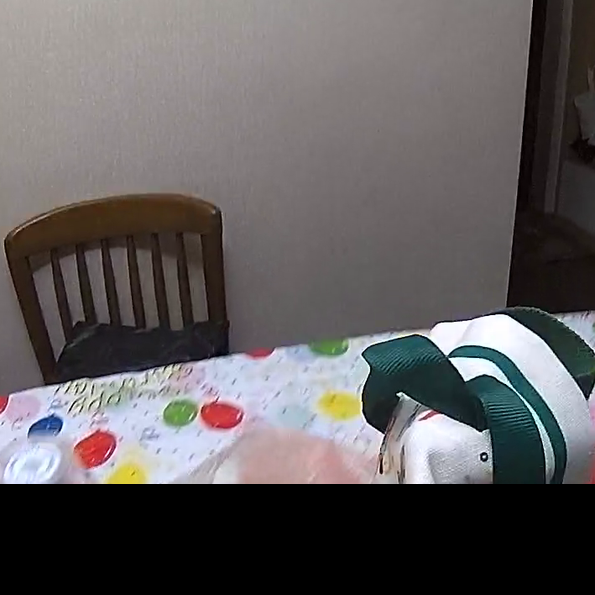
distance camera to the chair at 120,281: 1.2 meters
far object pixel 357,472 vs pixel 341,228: pixel 341,228
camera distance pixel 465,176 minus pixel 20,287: 0.2 meters
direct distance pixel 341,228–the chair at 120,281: 0.5 meters
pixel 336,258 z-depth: 1.3 meters
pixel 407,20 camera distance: 1.2 meters
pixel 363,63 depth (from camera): 1.2 meters
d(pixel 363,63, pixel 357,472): 1.0 meters
